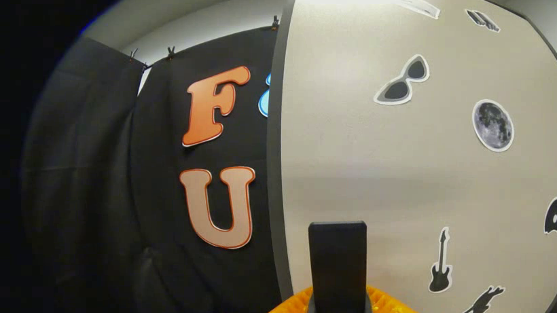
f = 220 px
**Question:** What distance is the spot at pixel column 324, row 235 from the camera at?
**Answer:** 4.4 in

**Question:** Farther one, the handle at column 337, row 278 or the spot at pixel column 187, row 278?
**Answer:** The spot at pixel column 187, row 278

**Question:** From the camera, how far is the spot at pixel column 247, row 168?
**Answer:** 27.7 in

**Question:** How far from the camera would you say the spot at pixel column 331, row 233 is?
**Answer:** 4.4 in

